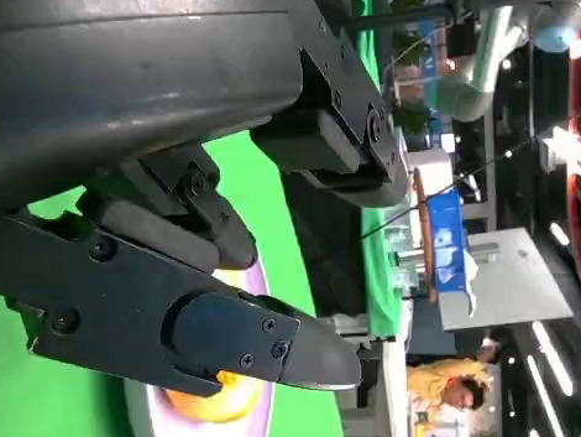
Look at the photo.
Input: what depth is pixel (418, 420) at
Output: Approx. 2.94 meters.
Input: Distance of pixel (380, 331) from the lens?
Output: Approx. 1.10 meters.
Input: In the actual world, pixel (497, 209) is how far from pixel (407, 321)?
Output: Approx. 5.02 meters.
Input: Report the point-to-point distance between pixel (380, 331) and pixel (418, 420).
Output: Approx. 2.18 meters.
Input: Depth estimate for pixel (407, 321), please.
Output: Approx. 1.56 meters.
